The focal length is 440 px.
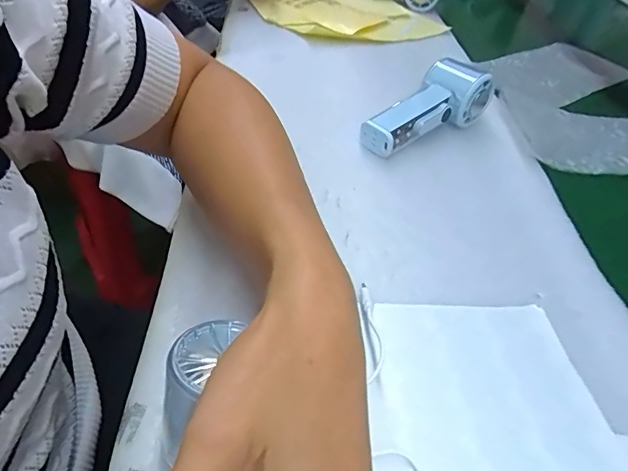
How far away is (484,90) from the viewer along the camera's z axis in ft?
1.610

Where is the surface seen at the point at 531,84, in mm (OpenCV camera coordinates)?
(269, -188, 572)

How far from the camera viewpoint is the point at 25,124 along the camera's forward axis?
0.221 metres

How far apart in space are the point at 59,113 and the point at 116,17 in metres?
0.066

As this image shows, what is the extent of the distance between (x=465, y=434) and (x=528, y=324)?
0.101 metres

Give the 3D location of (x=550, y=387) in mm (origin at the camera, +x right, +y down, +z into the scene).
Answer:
(143, 93, 281)

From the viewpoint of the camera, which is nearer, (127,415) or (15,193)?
(15,193)

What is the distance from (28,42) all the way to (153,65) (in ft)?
0.248

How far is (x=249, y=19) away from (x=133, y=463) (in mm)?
654

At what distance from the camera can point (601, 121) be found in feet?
1.815

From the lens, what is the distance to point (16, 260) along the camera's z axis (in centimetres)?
19.2

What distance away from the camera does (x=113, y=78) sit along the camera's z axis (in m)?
0.248

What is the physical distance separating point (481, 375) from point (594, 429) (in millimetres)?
62

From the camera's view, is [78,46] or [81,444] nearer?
[78,46]

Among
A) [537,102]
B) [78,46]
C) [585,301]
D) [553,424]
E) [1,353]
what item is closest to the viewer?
[1,353]

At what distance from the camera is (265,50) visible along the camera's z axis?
2.255 feet

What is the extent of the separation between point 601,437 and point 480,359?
0.071 metres

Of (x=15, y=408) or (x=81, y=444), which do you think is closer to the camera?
(x=15, y=408)

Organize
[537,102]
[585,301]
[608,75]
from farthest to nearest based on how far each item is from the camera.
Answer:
[608,75] > [537,102] > [585,301]

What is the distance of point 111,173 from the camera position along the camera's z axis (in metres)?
0.658

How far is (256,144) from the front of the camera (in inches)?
10.42

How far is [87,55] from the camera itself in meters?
0.229

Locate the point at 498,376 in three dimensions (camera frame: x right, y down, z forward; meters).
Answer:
(0.114, 0.088, 0.285)
